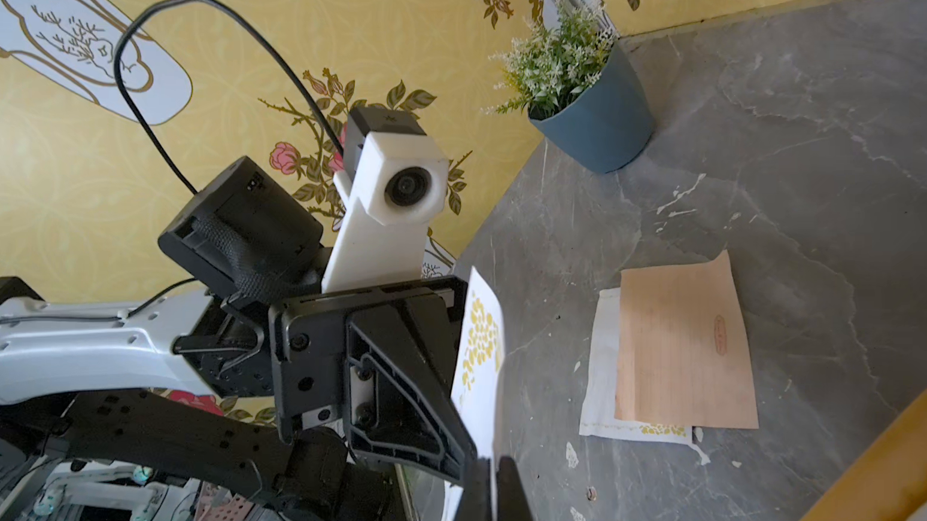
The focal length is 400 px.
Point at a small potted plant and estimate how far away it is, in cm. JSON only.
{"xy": [570, 75], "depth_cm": 44.7}
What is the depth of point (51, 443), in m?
0.35
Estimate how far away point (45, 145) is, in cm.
55.1
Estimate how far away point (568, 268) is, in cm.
50.6
